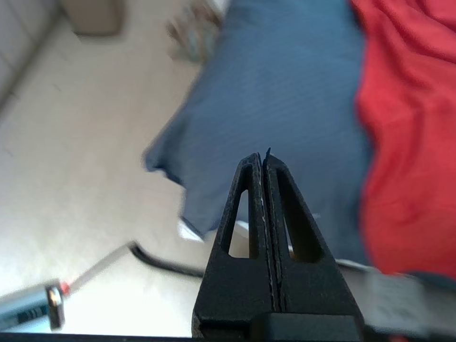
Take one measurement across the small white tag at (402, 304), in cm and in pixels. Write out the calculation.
Real size: about 10.3 cm
Edge pixels: (370, 303), (425, 305)
Size in pixels = sqrt((425 - 370)^2 + (305 - 303)^2) = 55 px
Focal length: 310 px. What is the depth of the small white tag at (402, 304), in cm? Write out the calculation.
Depth = focal length * real size / size in pixels = 310 * 10.3 / 55 = 58.1 cm
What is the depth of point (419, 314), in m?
0.55
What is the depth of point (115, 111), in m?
1.11
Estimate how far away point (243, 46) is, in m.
0.35
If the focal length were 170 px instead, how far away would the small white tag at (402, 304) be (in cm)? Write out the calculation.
Depth = focal length * real size / size in pixels = 170 * 10.3 / 55 = 31.8 cm
